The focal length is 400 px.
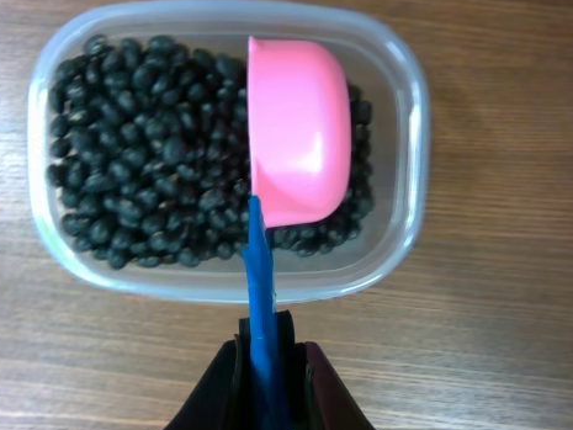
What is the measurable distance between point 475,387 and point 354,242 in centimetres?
13.4

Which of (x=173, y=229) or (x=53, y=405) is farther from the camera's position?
(x=53, y=405)

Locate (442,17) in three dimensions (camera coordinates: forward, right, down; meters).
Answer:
(0.229, 0.089, -0.113)

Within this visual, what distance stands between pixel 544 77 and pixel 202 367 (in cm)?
26.3

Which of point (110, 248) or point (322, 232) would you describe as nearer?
point (110, 248)

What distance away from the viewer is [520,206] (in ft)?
0.785

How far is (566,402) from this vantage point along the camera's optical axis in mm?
249

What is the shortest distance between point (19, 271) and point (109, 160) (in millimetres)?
125

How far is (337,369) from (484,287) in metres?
0.101

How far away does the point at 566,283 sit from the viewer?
0.799ft

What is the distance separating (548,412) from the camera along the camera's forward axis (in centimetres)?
24.9

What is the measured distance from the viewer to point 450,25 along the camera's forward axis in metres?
0.230

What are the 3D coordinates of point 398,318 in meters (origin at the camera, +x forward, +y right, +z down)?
(0.241, 0.067, 0.062)

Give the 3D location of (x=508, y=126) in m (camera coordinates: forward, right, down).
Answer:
(0.235, 0.129, -0.052)

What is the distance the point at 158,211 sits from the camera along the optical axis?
165 mm

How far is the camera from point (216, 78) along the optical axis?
0.174 metres

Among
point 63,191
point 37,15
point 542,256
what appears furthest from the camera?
point 542,256

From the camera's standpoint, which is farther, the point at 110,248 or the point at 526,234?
the point at 526,234

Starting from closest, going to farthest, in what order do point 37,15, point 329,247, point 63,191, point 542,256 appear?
point 63,191
point 329,247
point 37,15
point 542,256

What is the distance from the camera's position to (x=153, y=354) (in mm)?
237

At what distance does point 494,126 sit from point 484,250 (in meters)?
0.073

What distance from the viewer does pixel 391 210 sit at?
173 mm

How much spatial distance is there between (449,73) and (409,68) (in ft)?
0.298
